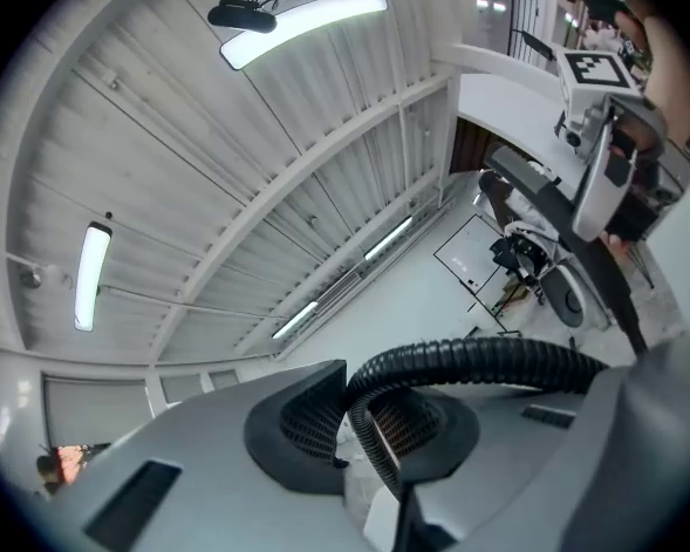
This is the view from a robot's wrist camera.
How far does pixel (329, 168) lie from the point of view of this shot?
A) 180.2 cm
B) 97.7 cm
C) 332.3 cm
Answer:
A)
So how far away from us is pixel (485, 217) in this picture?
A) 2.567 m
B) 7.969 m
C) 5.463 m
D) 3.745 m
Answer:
D)
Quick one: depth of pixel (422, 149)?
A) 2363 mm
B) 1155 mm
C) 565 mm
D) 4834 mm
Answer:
A)
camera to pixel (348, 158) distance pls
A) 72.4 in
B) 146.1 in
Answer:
A)
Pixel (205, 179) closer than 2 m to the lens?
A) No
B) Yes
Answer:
B)
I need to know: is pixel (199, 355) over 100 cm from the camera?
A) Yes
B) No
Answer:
A)
